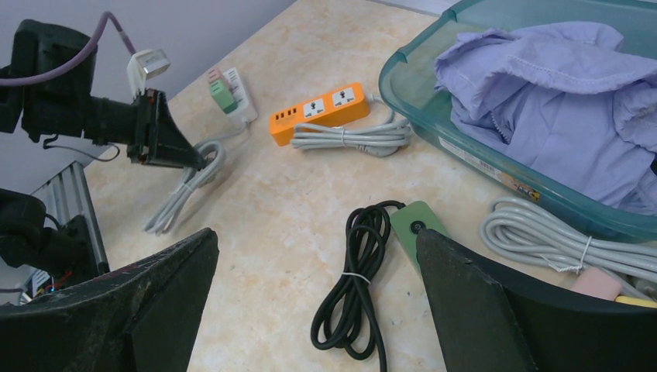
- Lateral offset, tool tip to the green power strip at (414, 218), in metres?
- 0.097 metres right
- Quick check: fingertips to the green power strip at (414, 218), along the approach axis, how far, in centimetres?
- 12.9 centimetres
